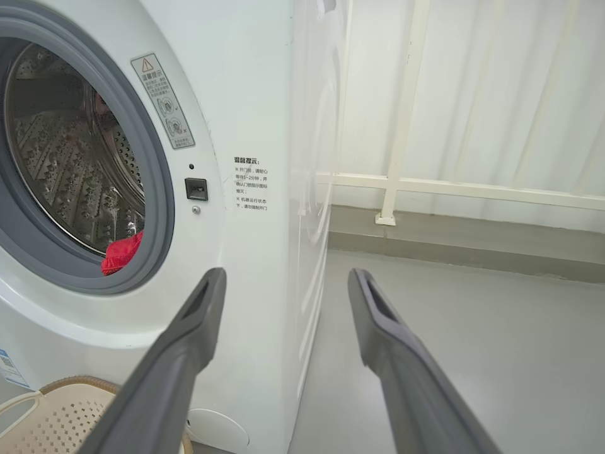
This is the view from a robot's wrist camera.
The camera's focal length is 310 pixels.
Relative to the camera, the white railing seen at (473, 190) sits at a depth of 101.0 cm.
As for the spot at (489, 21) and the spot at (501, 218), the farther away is the spot at (501, 218).
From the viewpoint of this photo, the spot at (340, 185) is 114.4 cm away.
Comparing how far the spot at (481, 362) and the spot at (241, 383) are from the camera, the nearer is the spot at (241, 383).
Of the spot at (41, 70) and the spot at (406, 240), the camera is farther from the spot at (406, 240).
